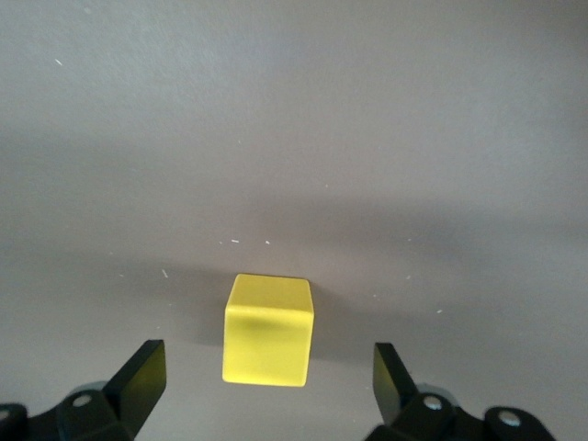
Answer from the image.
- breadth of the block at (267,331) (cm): 5.0
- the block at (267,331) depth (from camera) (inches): 7.9
